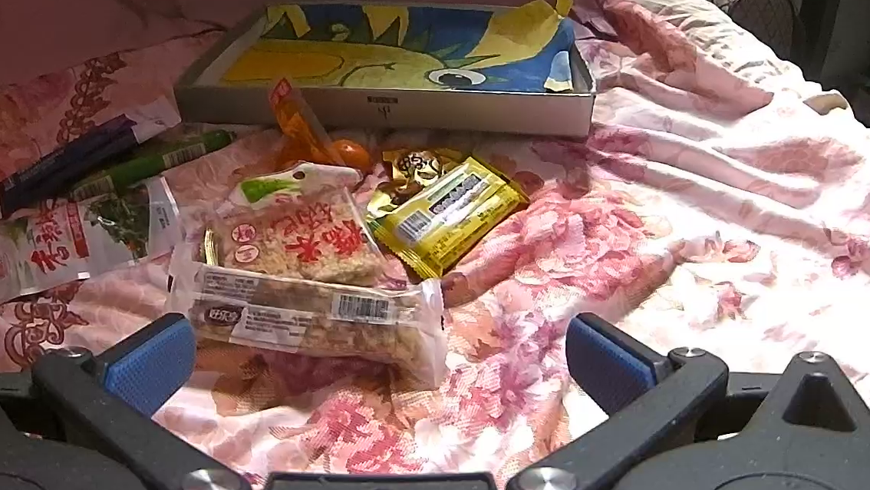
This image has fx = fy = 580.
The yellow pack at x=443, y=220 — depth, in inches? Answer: About 14.7 in
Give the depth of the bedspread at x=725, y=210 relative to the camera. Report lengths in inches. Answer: About 15.4 in
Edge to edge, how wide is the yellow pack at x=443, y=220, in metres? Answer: About 0.052 m
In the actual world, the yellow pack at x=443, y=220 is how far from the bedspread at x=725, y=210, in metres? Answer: About 0.230 m
